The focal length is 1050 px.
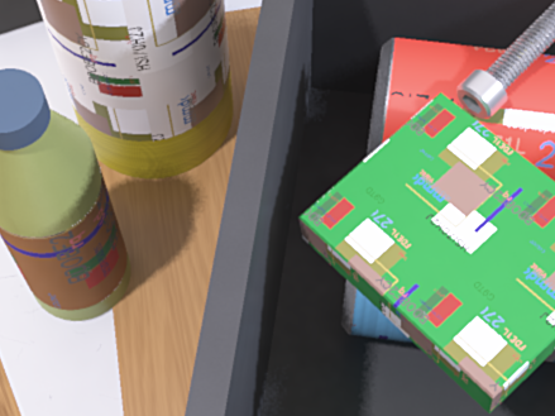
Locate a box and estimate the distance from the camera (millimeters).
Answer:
(468,249), 401 millimeters

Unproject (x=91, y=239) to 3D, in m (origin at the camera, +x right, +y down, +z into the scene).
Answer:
(-0.084, 0.014, 0.470)

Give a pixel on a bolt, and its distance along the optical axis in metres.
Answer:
(516, 61), 0.440 metres

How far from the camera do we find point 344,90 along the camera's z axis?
1.944ft

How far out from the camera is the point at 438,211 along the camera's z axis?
1.344ft

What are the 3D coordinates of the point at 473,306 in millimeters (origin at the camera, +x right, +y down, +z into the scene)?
(72, 36, 391)

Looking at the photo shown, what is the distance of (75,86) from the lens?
1.684 feet

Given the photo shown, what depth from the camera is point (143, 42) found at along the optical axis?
464 mm

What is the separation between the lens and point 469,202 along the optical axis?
41.0 cm

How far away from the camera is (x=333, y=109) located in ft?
1.929

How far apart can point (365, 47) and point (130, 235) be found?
15.9 cm

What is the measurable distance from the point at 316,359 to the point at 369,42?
0.546ft

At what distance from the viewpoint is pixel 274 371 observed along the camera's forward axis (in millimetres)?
518

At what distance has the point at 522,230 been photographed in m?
0.402

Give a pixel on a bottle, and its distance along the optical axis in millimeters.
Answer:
(47, 197), 427 millimeters
